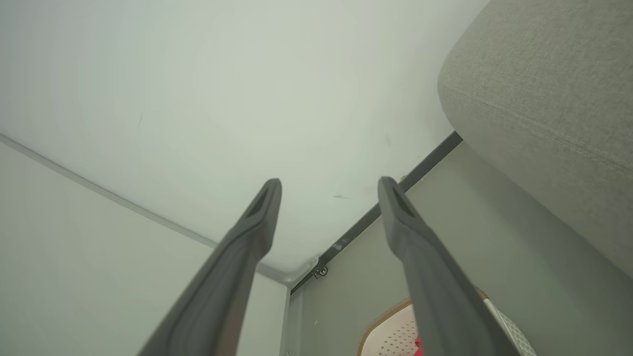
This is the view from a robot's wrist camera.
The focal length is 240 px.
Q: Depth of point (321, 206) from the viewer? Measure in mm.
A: Approx. 942 millimeters
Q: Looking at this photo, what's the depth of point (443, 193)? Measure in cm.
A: Approx. 74 centimeters
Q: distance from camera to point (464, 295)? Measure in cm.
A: Approx. 6 centimeters
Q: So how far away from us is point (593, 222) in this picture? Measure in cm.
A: Approx. 21 centimeters
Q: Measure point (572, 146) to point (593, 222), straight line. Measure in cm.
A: Approx. 7 centimeters
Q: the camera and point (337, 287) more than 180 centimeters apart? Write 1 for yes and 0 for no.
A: 0
